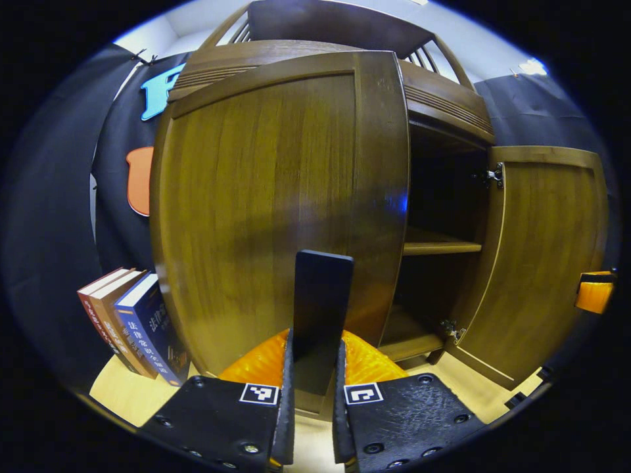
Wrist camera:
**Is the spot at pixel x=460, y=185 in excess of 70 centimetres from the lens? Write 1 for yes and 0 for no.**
0

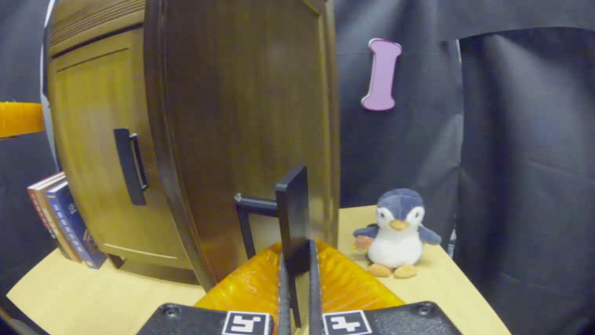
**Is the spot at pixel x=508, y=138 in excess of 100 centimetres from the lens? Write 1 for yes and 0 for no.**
0

